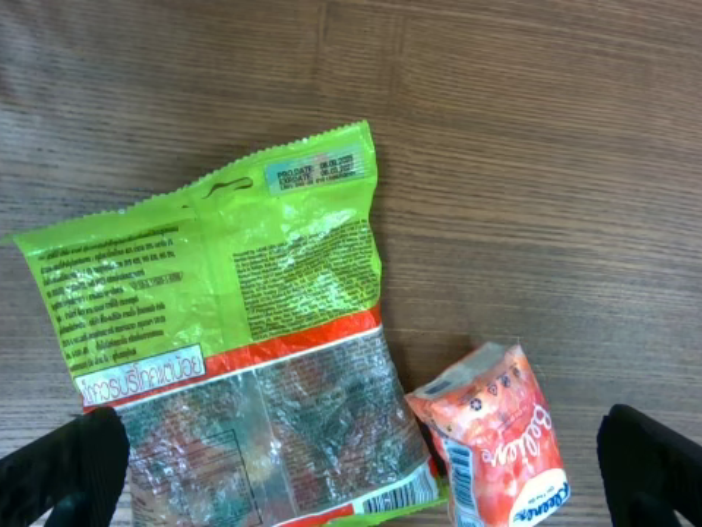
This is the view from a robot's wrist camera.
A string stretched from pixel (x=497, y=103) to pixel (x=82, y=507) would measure 22 cm.
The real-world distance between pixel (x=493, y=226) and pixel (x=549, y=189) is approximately 4 cm.
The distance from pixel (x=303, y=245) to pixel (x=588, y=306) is 15 cm.
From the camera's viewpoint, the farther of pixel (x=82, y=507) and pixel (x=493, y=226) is pixel (x=493, y=226).
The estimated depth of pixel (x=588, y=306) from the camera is 24 cm.
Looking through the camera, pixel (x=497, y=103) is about 23 cm away.
